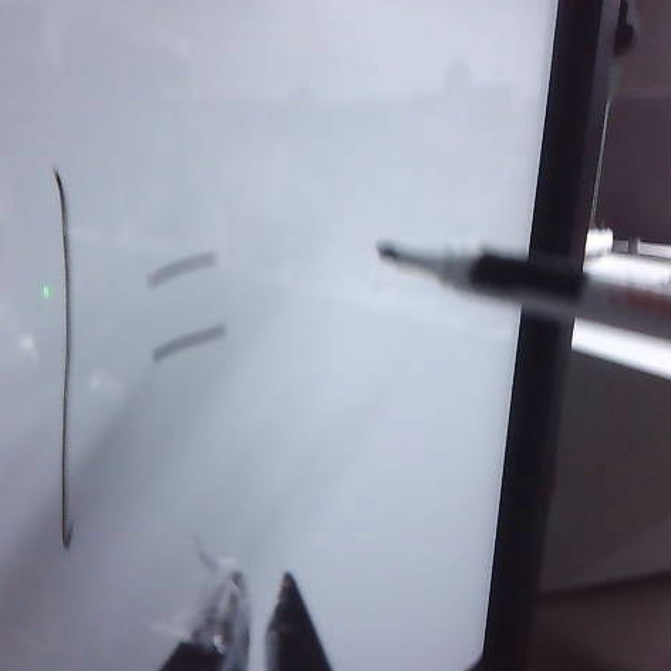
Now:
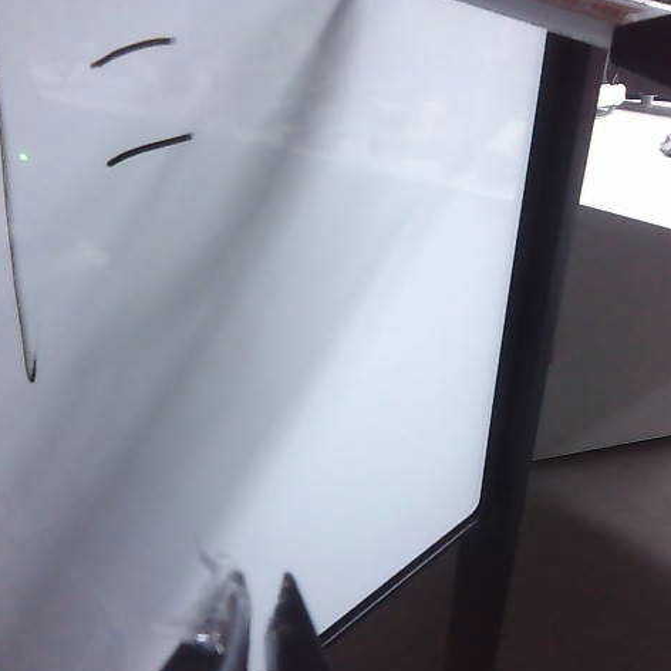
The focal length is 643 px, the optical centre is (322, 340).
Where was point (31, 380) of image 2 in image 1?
[66, 543]
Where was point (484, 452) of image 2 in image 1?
[484, 600]
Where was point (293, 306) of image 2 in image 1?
[305, 466]
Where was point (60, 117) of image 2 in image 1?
[122, 323]
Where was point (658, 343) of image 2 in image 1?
[660, 475]
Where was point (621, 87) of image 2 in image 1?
[609, 231]
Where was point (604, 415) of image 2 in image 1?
[610, 548]
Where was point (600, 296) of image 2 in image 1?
[599, 427]
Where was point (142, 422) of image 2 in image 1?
[164, 579]
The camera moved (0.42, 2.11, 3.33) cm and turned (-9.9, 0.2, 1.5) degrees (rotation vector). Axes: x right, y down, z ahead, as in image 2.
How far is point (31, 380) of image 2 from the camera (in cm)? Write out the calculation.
Match in image 1: (66, 543)
Lens distortion: small
Without the rotation = (66, 543) rotated by (9.9, -0.2, -1.5) degrees = (77, 433)
Disparity in y = 433 - 380 = 53 px
Pixels from centre = 433 - 340 = 93 px
Depth = (focal length · move down - pixels from centre · move ahead) / disparity = (643 · 2.11 - 93 · 3.33) / 53 = (1356.73 - 309.69) / 53 = 1047.04 / 53 = 19.8 cm
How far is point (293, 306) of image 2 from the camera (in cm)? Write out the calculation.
Match in image 1: (305, 466)
Lens distortion: small
Without the rotation = (305, 466) rotated by (9.9, -0.2, -1.5) degrees = (305, 354)
Disparity in y = 354 - 306 = 48 px
Pixels from centre = 354 - 340 = 14 px
Depth = (focal length · move down - pixels from centre · move ahead) / disparity = (643 · 2.11 - 14 · 3.33) / 48 = (1356.73 - 46.62) / 48 = 1310.11 / 48 = 27.3 cm
